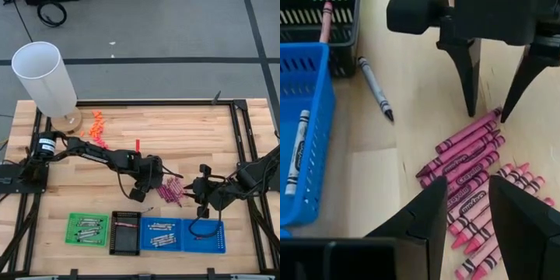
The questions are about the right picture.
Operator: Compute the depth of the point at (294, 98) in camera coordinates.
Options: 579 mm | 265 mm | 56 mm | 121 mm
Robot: 265 mm
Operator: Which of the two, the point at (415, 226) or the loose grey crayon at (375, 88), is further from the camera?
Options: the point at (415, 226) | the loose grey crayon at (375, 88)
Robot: the loose grey crayon at (375, 88)
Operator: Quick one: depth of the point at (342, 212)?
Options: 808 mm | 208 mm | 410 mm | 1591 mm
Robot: 208 mm
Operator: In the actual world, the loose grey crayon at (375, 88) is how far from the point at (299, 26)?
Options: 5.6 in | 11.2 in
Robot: 5.6 in
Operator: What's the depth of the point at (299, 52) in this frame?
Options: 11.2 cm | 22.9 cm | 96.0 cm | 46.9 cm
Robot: 22.9 cm
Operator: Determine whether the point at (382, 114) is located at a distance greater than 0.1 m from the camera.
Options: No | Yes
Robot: Yes
